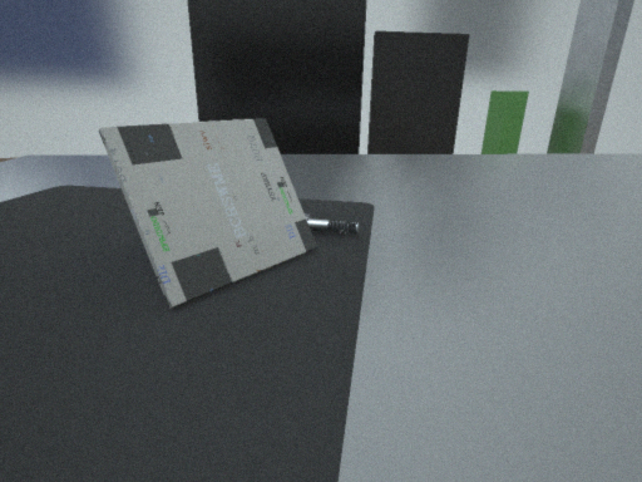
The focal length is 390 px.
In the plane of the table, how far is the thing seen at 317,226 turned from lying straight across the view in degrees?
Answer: 11
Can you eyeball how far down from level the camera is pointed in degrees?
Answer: 21
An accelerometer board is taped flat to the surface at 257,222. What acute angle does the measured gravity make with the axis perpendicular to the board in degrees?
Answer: 59
